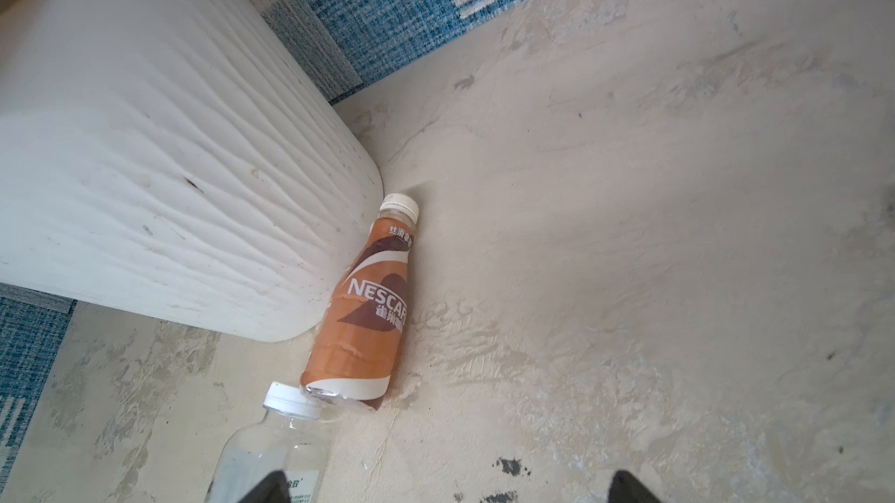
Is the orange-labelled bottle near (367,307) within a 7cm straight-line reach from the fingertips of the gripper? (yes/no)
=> No
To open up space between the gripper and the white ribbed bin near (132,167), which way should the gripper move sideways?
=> Right
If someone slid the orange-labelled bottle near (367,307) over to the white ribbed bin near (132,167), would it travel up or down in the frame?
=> Up
